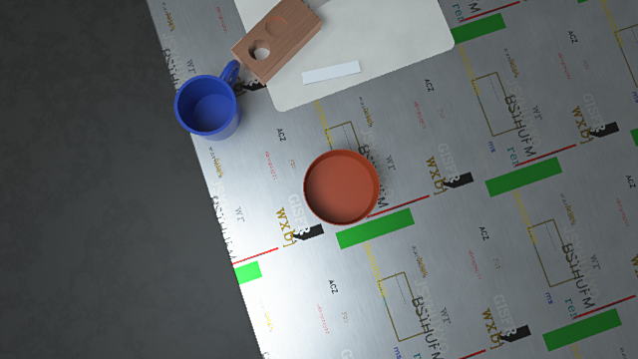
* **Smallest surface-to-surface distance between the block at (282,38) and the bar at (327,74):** 2.4cm
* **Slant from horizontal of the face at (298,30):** 0°
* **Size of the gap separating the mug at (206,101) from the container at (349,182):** 10.4cm
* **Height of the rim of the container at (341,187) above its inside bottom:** 3.4cm
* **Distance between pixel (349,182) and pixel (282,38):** 19.9cm
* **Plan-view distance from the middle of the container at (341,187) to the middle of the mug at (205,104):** 18.5cm
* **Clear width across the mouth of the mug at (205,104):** 6.4cm
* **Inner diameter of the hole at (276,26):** 2.7cm
